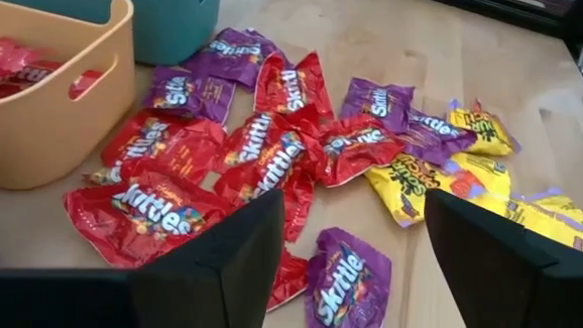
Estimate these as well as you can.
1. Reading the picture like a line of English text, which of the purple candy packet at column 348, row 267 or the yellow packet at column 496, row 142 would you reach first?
the purple candy packet
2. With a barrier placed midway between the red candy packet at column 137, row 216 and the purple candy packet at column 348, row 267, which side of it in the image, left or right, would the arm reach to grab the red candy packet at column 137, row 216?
left
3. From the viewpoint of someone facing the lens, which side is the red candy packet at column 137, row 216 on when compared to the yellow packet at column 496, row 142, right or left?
right
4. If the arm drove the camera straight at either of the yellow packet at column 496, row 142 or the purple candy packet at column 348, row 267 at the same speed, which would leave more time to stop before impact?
the yellow packet
